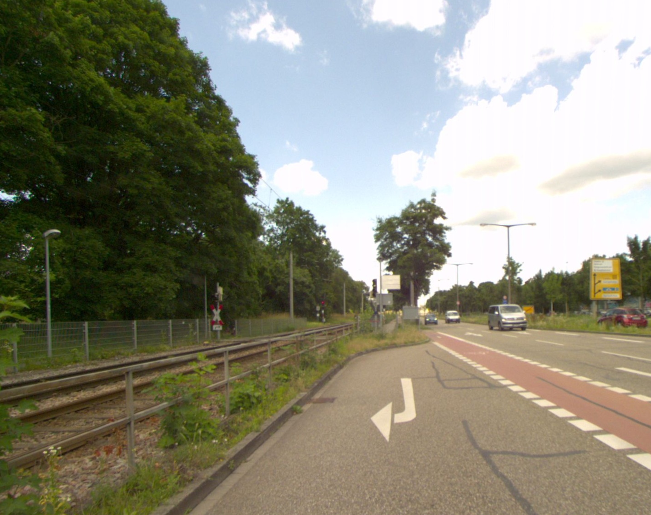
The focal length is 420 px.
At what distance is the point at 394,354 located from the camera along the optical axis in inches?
630

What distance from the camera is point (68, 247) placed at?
65.8 ft

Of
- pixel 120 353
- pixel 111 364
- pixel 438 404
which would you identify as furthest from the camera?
pixel 120 353

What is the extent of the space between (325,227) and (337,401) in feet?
199

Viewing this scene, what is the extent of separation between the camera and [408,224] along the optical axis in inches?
1645

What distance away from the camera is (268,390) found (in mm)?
7489

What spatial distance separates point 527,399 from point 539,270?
226 feet

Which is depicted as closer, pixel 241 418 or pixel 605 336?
pixel 241 418

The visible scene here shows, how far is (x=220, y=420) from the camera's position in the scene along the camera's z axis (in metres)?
6.10

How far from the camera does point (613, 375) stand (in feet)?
27.7

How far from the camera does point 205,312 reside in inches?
1155

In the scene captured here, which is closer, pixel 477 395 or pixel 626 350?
pixel 477 395

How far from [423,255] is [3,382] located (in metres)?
31.0

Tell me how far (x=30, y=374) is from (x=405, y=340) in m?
13.6

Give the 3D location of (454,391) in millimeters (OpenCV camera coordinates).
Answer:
(2703, 2749, 8029)

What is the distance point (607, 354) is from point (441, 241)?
26.7 metres

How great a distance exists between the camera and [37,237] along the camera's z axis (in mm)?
18840

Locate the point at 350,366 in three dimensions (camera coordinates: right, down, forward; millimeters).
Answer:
(870, 3485, 13216)

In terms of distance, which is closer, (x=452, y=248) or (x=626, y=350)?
(x=626, y=350)

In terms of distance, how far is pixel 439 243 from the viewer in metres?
38.3

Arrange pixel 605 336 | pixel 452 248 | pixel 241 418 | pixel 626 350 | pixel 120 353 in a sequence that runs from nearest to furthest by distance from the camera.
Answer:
pixel 241 418
pixel 626 350
pixel 120 353
pixel 605 336
pixel 452 248

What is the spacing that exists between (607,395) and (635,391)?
743mm

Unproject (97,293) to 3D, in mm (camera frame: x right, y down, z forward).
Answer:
(-10102, 1805, 21460)
